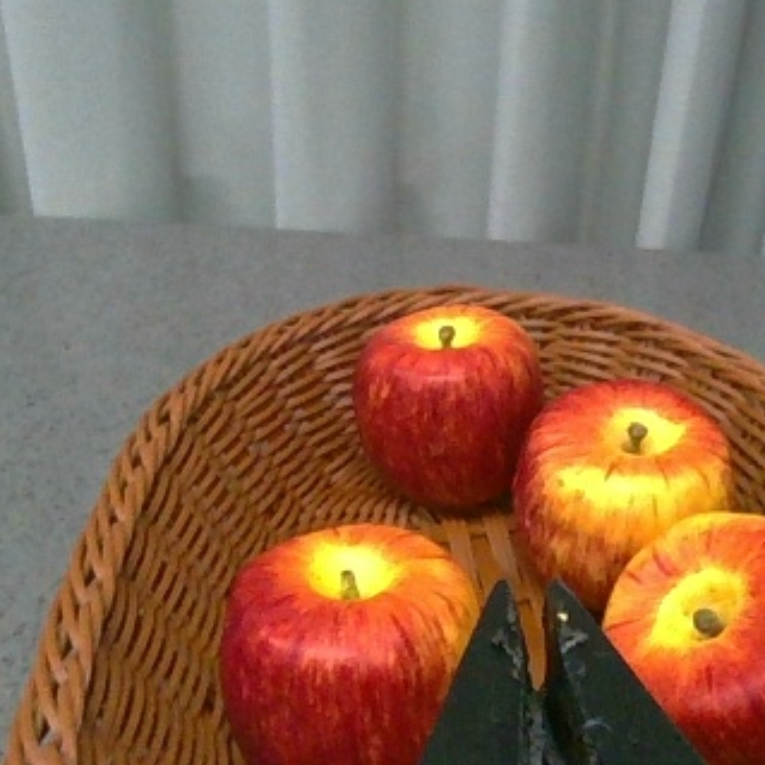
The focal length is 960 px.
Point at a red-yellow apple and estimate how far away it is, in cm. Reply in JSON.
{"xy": [447, 377], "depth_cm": 32.2}
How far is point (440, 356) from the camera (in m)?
0.329
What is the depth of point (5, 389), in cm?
45.5
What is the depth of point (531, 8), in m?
0.556
